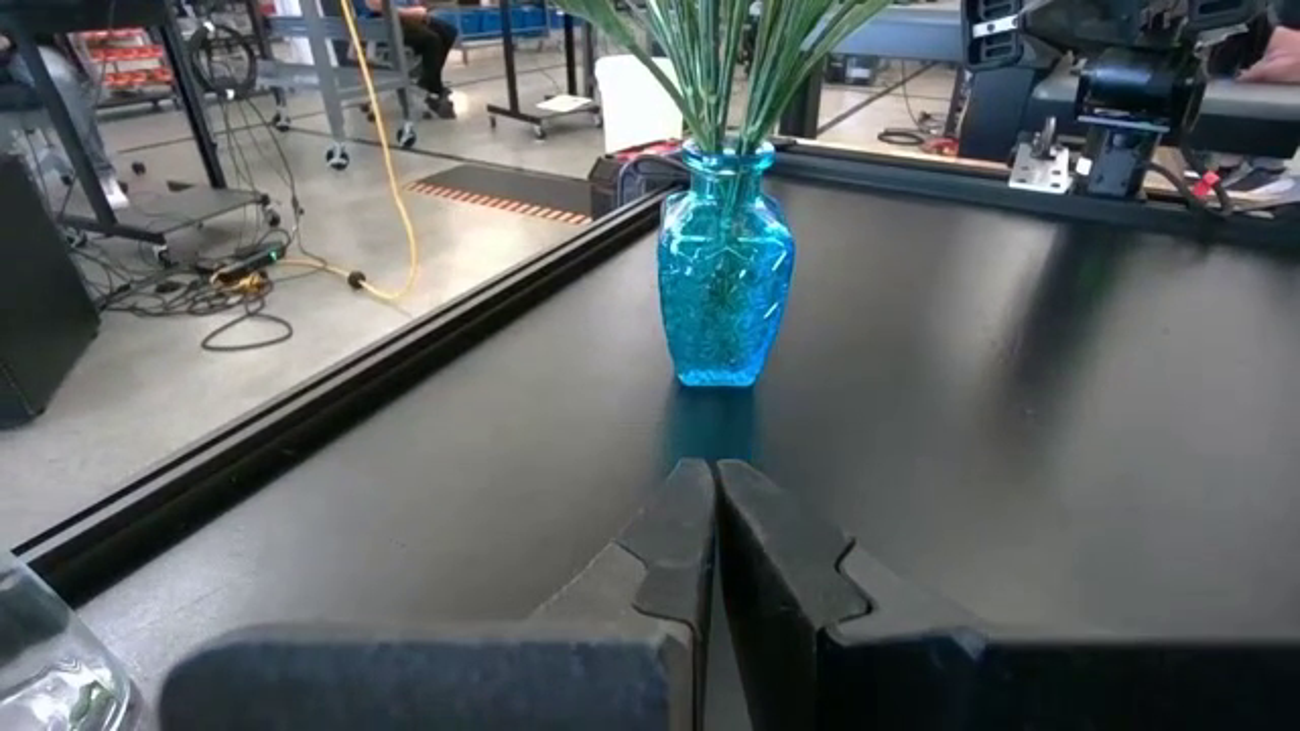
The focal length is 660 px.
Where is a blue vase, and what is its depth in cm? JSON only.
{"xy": [724, 234], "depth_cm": 31.9}
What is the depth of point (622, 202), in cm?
67.4
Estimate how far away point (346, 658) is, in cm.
3.5
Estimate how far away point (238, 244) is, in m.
2.79
